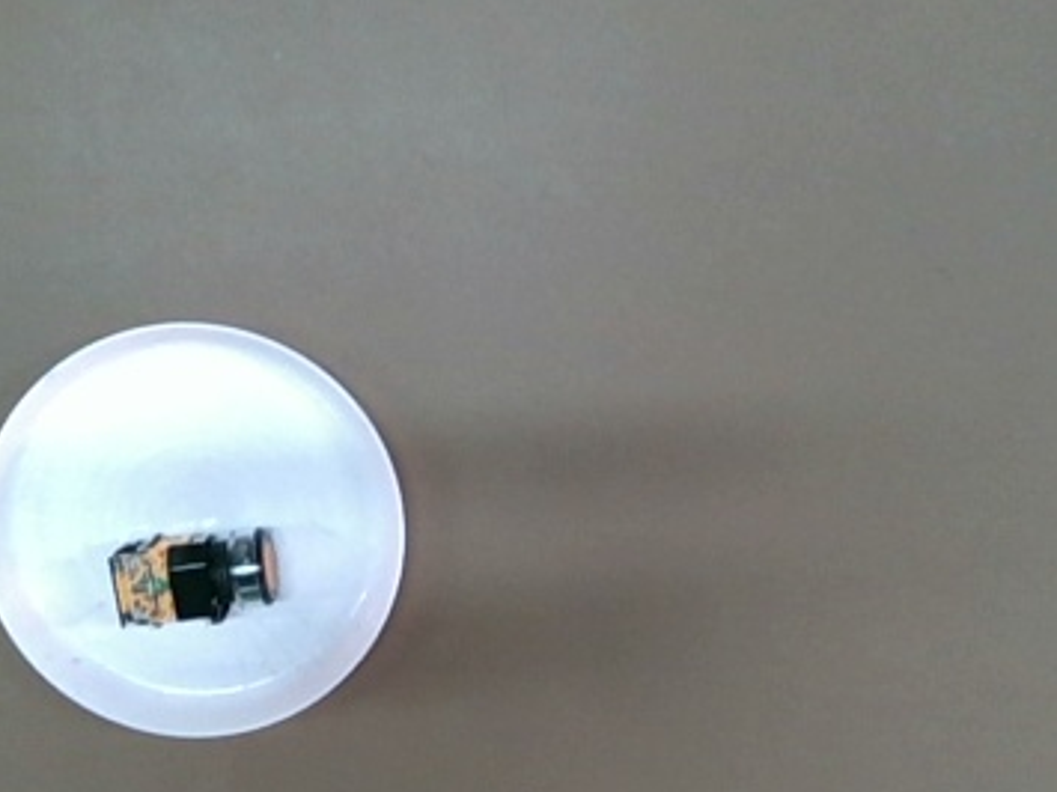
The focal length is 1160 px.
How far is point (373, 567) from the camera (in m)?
0.52
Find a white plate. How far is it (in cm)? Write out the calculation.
Pixel: (183, 427)
Endpoints: (190, 326), (190, 736)
Size in pixels = 736 − 326 = 410 px
Actual size ≈ 18.4 cm
Distance from the camera = focal length × actual size ÷ size in pixels = 1160 × 18.4 ÷ 410 = 52.1 cm
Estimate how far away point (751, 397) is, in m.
0.52
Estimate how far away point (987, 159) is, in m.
0.51
